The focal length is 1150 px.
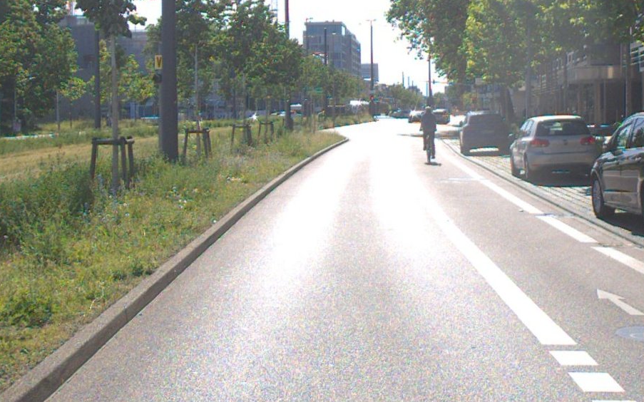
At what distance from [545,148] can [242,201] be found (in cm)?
1042

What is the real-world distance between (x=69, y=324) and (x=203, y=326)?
0.99 metres

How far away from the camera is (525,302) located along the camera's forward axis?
998 centimetres

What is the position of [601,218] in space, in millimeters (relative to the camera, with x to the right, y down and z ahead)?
(4364, 266, 17924)

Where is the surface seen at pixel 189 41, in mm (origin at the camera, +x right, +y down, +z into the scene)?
(-3493, -3995, 30253)

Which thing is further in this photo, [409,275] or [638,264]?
[638,264]

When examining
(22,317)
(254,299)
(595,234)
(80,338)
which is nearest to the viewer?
(80,338)

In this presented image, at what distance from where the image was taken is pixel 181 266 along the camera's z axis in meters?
11.3

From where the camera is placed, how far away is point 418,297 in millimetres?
10058

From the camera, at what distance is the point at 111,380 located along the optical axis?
22.6 feet

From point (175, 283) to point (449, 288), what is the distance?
8.31ft

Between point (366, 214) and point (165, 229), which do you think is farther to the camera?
point (366, 214)

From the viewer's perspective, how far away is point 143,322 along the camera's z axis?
28.3 ft

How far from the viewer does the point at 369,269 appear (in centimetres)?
1182

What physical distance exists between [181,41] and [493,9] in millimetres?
21806

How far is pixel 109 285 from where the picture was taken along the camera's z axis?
9.60m

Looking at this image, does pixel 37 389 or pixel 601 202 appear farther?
pixel 601 202

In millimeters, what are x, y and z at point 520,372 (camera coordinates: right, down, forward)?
(1234, 1013, 7231)

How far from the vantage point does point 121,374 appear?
275 inches

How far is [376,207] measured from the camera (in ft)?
63.8

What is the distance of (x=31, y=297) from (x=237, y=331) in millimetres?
1568

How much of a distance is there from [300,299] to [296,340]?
1.82m

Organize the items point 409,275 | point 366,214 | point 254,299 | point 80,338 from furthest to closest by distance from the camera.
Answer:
point 366,214 → point 409,275 → point 254,299 → point 80,338
